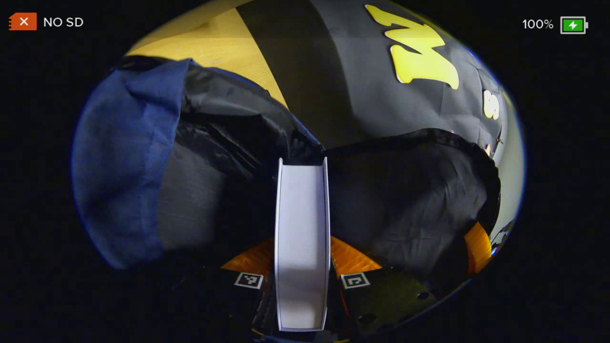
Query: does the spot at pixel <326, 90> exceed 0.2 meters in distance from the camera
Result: Yes.
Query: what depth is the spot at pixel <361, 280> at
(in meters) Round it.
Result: 0.06
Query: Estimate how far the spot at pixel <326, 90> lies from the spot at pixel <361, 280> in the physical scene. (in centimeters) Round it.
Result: 42
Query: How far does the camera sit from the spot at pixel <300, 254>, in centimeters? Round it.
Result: 9
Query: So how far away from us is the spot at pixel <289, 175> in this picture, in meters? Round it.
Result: 0.12
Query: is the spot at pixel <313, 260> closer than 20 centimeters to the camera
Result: Yes.
